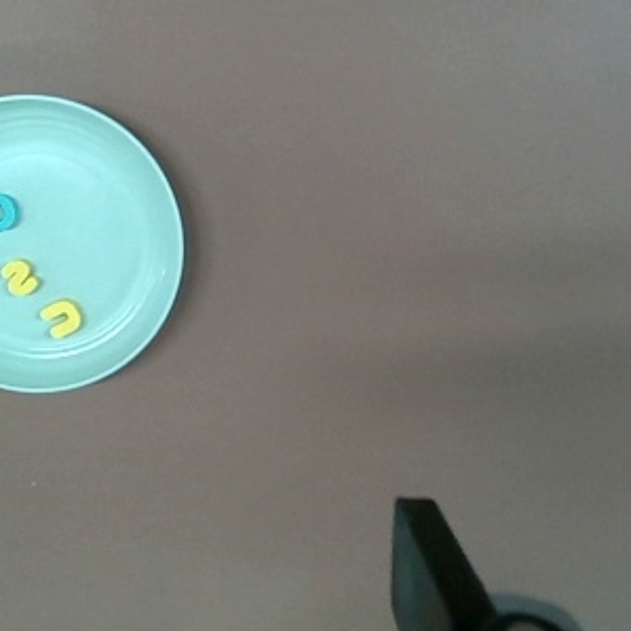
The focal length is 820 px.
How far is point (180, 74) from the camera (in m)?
0.54
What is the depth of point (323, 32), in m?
0.54
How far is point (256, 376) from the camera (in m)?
0.57
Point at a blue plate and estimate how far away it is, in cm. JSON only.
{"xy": [98, 241], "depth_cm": 55.4}
